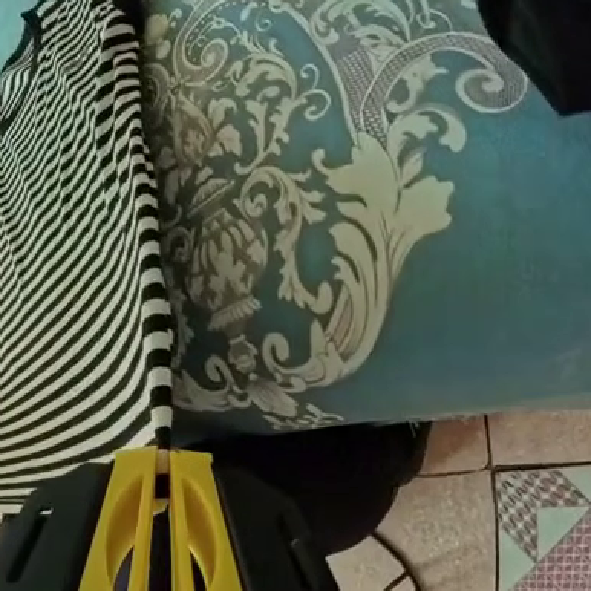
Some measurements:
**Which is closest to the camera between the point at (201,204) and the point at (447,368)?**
point at (447,368)

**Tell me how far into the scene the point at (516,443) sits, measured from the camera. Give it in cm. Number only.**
67.0

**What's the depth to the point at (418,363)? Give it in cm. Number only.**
23.4

